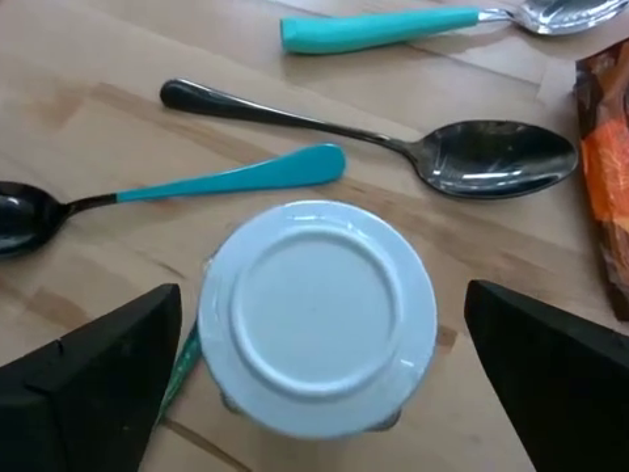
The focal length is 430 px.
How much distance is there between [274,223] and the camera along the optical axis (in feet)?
0.272

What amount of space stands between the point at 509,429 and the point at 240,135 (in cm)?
17.9

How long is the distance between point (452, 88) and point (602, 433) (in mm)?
196

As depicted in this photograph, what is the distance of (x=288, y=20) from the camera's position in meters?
0.231

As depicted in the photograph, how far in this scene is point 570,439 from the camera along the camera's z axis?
8.1 cm

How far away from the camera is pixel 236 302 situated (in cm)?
7.7

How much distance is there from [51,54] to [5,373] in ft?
0.799

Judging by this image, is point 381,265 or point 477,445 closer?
point 381,265

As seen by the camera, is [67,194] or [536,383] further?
[67,194]

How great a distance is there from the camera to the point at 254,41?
0.244 meters

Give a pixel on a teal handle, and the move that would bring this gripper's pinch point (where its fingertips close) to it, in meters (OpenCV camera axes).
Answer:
(286,168), offset (-0.019, -0.051, 0.100)

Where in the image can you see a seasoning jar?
[316, 315]

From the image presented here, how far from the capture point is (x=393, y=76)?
23.5cm

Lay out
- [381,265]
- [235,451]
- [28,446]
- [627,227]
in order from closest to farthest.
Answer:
[28,446] → [381,265] → [235,451] → [627,227]

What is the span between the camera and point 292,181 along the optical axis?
207 mm

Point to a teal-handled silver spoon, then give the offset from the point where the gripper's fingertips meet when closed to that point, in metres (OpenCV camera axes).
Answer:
[427,24], offset (0.056, -0.133, 0.125)

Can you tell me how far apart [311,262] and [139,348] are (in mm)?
38

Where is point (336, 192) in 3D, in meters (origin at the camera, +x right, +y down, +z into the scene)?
(0.010, -0.021, 0.208)

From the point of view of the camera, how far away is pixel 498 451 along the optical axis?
16.7cm

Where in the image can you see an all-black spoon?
[493,159]

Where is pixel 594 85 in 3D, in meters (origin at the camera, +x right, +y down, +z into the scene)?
(0.129, -0.069, 0.201)
